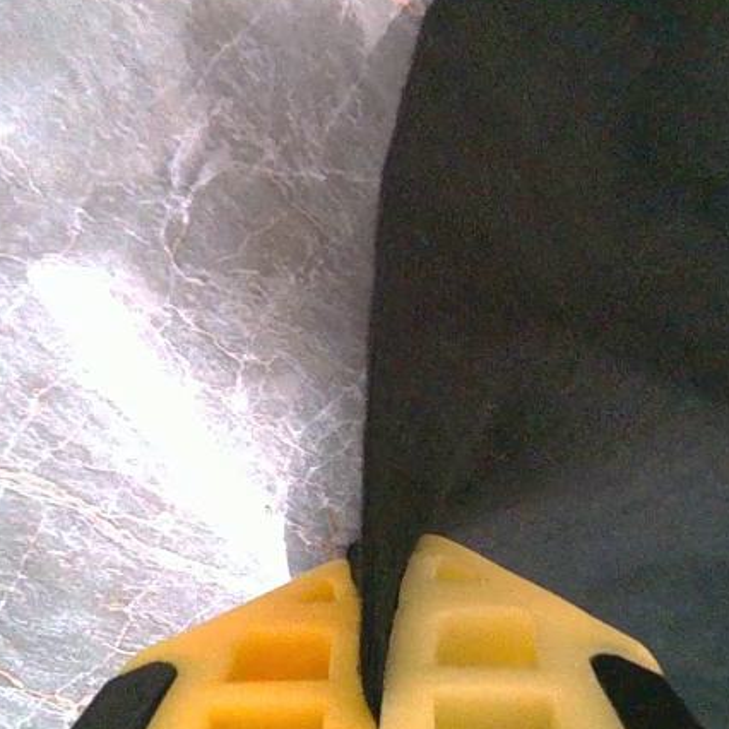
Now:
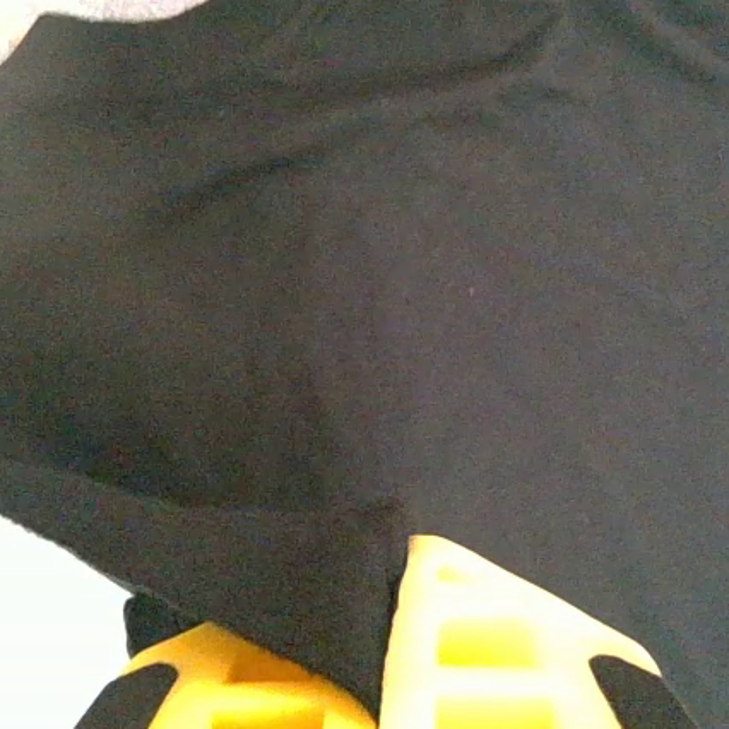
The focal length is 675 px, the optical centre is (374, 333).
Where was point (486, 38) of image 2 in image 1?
out of view
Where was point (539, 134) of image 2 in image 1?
out of view
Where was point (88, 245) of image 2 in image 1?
out of view
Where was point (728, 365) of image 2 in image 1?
out of view
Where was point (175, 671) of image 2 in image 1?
on the gripper
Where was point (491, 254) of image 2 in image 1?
out of view
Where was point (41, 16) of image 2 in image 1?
out of view
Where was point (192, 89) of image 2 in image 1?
out of view
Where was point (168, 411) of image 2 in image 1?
out of view
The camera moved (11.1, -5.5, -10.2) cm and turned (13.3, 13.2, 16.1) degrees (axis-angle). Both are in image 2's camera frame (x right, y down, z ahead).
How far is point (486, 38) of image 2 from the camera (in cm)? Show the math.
In image 1: out of view, so can't triangulate
Depth ≈ 29.6 cm
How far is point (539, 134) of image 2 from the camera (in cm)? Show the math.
In image 1: out of view, so can't triangulate
Depth ≈ 31.0 cm
